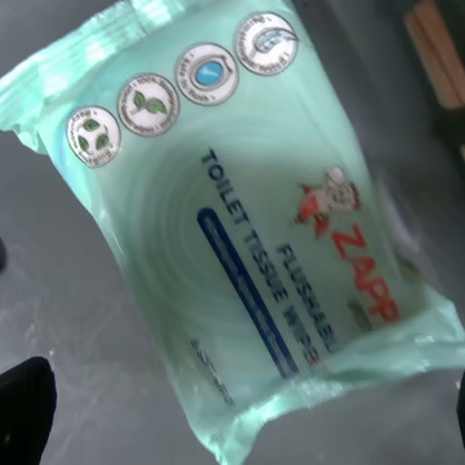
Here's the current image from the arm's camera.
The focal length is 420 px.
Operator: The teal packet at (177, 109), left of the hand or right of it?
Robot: left
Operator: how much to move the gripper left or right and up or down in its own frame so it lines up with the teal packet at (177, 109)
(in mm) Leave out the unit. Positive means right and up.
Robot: (-17, 54)
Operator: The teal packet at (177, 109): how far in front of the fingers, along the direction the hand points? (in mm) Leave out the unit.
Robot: 36
